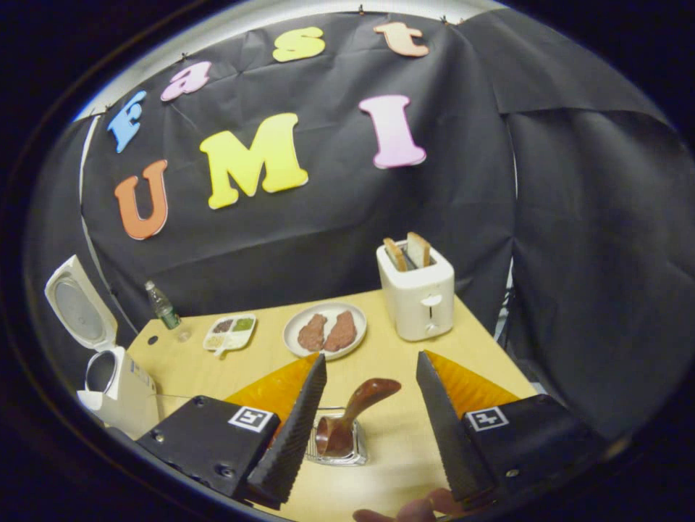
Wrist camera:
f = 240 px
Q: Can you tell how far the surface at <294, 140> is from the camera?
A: 0.653 m
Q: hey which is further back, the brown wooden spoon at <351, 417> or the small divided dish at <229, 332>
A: the small divided dish
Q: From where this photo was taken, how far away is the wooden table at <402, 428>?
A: 0.270 m
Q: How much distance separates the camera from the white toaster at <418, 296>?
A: 0.407 m
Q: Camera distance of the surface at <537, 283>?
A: 0.677 m
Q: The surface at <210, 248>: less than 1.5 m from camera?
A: yes
